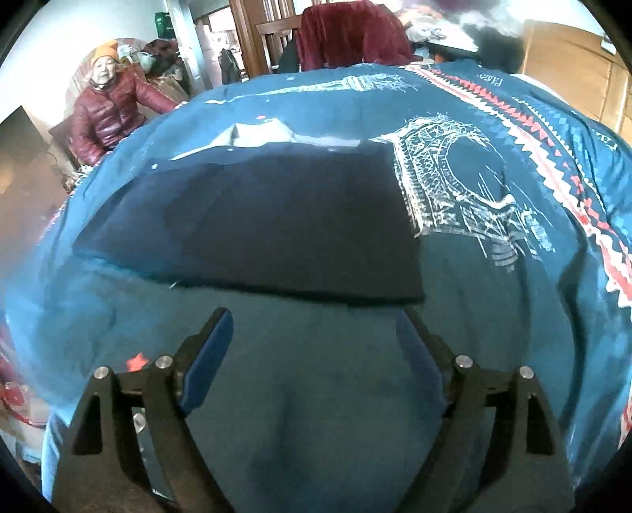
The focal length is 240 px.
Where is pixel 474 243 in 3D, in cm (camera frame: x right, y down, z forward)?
(16.5, -0.7, 20.5)

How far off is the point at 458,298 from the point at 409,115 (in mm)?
402

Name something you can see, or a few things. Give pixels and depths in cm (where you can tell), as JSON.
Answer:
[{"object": "teal printed bedspread", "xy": [493, 296], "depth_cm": 16.7}, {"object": "dark red cloth", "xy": [351, 35]}, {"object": "maroon puffer jacket", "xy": [110, 115]}, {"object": "dark navy garment", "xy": [252, 225], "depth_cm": 24.4}]

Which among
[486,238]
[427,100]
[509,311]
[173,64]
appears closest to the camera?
[509,311]

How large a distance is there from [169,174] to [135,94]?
1.221 m

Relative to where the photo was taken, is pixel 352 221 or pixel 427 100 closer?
pixel 352 221

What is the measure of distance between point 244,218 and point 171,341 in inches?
5.85

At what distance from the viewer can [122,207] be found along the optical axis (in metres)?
0.346

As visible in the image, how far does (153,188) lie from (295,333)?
1.203ft

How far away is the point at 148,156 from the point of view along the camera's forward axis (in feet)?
1.670

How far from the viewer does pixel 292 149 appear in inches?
12.99

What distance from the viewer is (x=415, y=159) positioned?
31.9cm

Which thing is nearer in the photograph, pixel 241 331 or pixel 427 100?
pixel 241 331

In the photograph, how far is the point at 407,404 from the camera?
0.137m

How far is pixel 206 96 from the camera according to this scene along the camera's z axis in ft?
2.944

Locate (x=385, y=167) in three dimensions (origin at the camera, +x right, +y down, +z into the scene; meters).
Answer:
(0.095, -0.107, 0.291)

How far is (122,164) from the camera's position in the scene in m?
0.517

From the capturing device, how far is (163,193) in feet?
1.101
